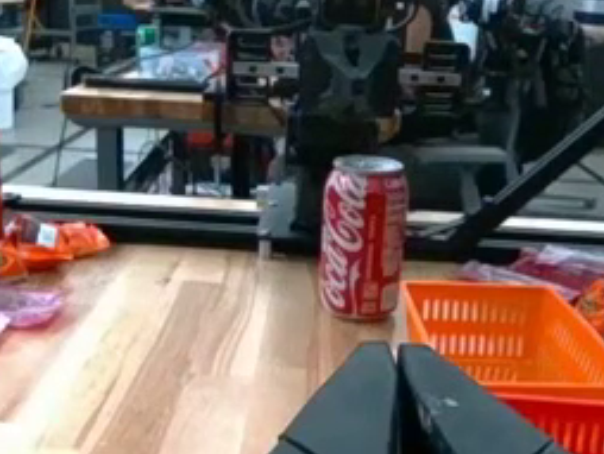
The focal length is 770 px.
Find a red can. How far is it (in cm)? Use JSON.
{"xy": [365, 203], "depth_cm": 58.4}
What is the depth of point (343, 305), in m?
0.61
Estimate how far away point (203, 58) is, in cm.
203.3
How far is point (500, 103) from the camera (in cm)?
188.2
